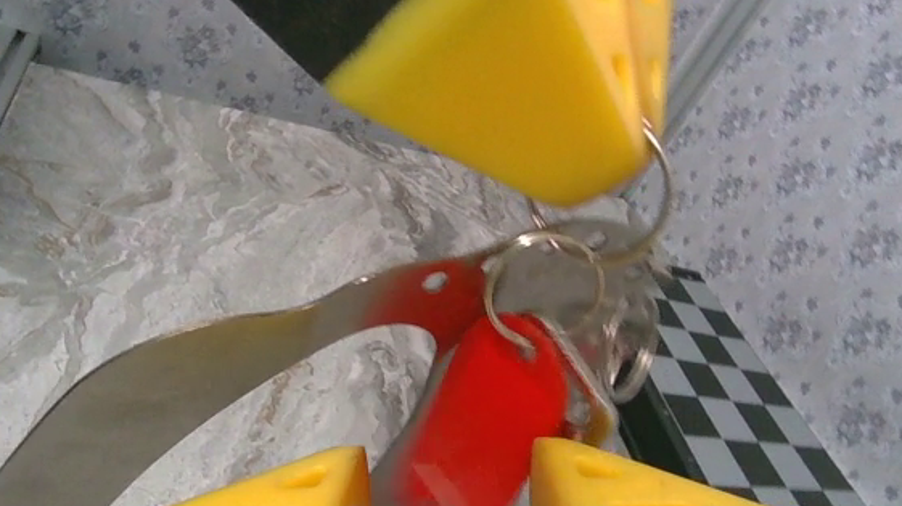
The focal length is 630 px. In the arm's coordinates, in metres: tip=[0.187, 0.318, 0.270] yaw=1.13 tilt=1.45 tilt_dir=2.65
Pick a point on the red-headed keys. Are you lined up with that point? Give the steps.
Red-headed keys: at (475, 436)
Spot straight below the gripper: below the image
Error right in the image ≈ 0.005 m
Error up in the image ≈ 0.009 m
Image right, in the arm's axes = (cos(yaw), sin(yaw)) = (cos(1.13), sin(1.13)) = (0.427, 0.904)
Image up, in the arm's axes = (-sin(yaw), cos(yaw)) = (-0.904, 0.427)
Move = error right · image right + error up · image up = 0.005 · (0.427, 0.904) + 0.009 · (-0.904, 0.427) = (-0.006, 0.008) m
Goal = tip + move = (0.187, 0.318) + (-0.006, 0.008) = (0.181, 0.326) m
Length of the move = √((-0.006)² + 0.008²) = 0.010 m
Lined up (within 0.02 m)? 0.010 < 0.02, so yes
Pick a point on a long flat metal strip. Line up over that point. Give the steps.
Long flat metal strip: at (171, 381)
Spot straight below the gripper: below the image
Error right in the image ≈ -0.044 m
Error up in the image ≈ 0.010 m
Image right, in the arm's axes = (cos(yaw), sin(yaw)) = (cos(1.13), sin(1.13)) = (0.427, 0.904)
Image up, in the arm's axes = (-sin(yaw), cos(yaw)) = (-0.904, 0.427)
Move = error right · image right + error up · image up = -0.044 · (0.427, 0.904) + 0.010 · (-0.904, 0.427) = (-0.028, -0.036) m
Goal = tip + move = (0.187, 0.318) + (-0.028, -0.036) = (0.159, 0.282) m
Length of the move = √((-0.028)² + (-0.036)²) = 0.046 m
Lined up before moving (within 0.02 m)? 0.046 ≥ 0.02, so no
